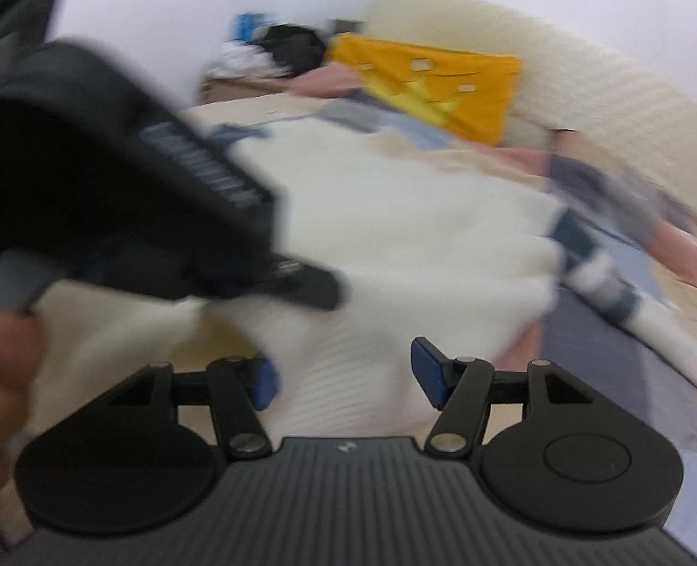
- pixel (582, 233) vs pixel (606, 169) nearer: Pixel (582, 233).
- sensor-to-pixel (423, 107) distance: 88.2cm.
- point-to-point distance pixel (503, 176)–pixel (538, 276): 43.9cm.
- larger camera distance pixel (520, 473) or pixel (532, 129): Pixel (532, 129).
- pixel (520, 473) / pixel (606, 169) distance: 105.5cm.
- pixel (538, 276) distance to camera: 33.8cm.
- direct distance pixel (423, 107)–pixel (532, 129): 38.0cm.
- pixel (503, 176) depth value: 68.5cm.
